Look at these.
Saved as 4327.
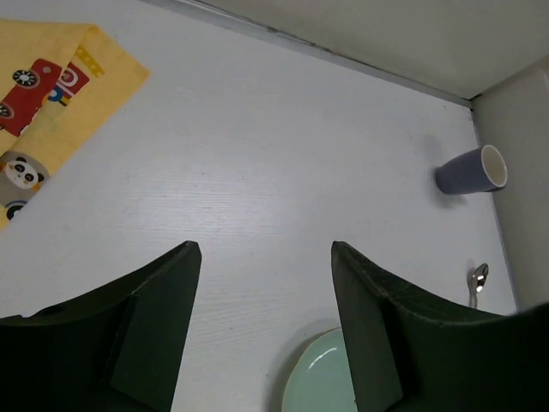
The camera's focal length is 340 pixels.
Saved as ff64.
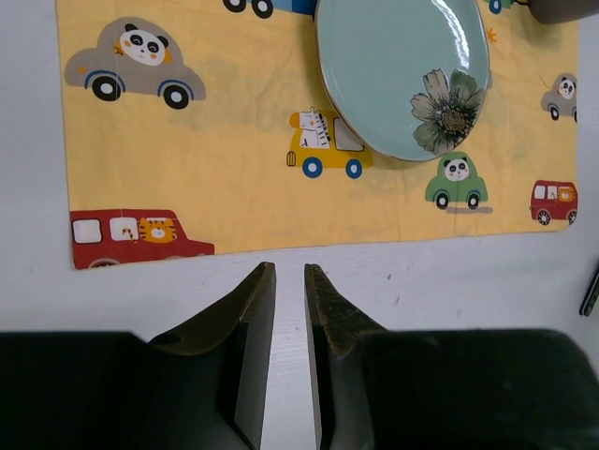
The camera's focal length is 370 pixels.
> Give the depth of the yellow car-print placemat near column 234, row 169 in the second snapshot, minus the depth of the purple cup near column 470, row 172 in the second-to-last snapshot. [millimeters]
-322
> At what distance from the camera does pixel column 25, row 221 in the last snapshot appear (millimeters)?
238
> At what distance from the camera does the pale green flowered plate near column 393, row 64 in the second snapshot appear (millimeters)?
340
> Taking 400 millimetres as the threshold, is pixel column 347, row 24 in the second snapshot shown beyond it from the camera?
no
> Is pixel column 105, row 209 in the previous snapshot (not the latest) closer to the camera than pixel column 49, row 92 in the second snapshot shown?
no
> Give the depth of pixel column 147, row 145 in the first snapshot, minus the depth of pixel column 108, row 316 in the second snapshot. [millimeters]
127
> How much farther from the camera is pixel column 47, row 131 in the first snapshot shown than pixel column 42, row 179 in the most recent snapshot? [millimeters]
97
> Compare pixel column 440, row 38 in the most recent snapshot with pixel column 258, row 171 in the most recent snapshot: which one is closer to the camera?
pixel column 258, row 171 in the most recent snapshot
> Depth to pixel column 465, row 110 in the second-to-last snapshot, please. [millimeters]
828
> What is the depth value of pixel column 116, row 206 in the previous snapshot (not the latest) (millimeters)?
356
